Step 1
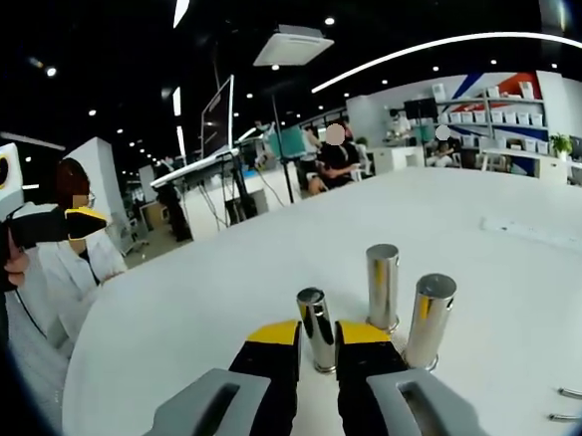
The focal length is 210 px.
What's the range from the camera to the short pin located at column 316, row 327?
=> 10.0 centimetres
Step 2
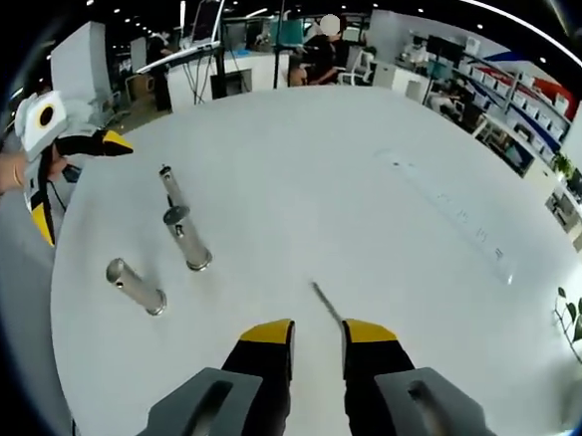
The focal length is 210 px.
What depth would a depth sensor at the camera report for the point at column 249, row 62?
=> 154.7 centimetres
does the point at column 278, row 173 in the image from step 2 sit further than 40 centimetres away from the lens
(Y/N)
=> N
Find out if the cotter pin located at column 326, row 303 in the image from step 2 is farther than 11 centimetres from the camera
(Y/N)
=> Y
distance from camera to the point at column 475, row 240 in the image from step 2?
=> 20.9 centimetres
